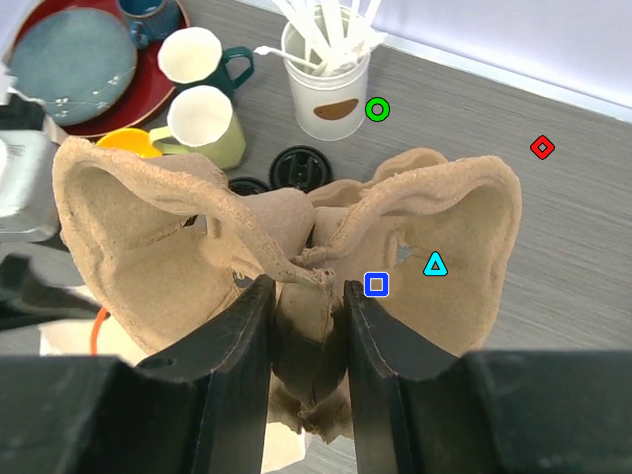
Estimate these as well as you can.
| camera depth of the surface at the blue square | 19 centimetres |
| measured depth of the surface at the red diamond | 59 centimetres |
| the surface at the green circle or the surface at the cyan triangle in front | the surface at the cyan triangle |
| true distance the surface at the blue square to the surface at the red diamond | 52 centimetres |
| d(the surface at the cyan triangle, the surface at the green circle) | 48 centimetres |
